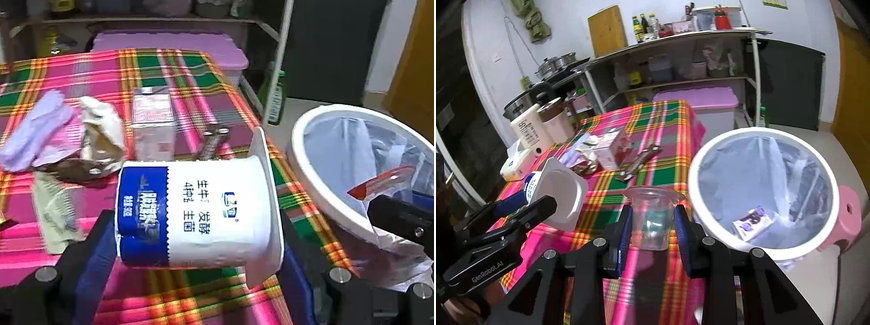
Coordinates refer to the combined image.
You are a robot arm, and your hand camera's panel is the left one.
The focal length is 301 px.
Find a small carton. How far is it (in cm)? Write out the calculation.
Position in the image: (153, 124)
Opposite edges: (131, 127), (175, 124)
Apparent size = √((175 - 131)² + (127 - 124)²) = 44 px
Actual size ≈ 3.6 cm
Distance = focal length × actual size / apparent size = 301 × 3.6 / 44 = 24.6 cm
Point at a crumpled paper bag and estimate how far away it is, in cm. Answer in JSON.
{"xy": [99, 134], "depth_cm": 24.0}
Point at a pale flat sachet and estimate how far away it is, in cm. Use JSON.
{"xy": [56, 211], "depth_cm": 20.9}
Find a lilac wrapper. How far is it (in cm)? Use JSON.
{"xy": [34, 134], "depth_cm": 26.8}
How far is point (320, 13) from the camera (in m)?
1.207
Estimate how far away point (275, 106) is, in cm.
119.1
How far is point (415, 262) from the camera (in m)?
0.212
